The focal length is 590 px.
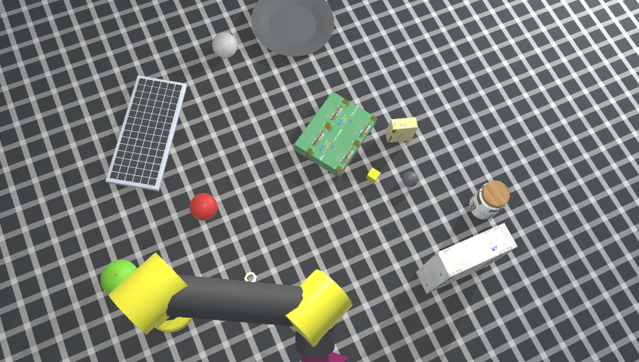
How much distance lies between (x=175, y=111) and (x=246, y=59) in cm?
24.5

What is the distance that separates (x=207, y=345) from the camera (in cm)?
133.6

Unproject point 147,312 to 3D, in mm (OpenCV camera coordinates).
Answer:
(-249, 190, 854)

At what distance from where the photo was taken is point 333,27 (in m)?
1.631

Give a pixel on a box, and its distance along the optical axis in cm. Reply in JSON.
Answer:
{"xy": [401, 130], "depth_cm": 148.0}

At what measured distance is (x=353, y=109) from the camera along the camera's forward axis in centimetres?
153.1

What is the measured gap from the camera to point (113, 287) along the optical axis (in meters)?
1.296

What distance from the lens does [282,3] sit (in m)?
1.667

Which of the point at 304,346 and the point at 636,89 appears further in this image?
the point at 636,89

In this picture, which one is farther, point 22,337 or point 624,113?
point 624,113

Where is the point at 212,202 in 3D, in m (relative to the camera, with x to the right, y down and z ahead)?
(-0.254, 0.051, 1.398)

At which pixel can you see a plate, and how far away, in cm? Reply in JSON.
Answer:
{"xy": [292, 25], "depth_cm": 164.7}

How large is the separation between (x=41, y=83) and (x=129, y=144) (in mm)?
299

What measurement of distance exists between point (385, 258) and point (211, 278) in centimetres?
62.1

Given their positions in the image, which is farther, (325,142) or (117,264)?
(325,142)

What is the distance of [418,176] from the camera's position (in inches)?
59.81

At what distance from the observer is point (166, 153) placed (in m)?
1.476

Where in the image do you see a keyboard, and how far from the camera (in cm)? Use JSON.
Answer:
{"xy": [147, 133], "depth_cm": 149.0}

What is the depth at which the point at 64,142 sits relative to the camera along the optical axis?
4.856ft

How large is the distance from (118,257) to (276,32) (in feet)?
2.397
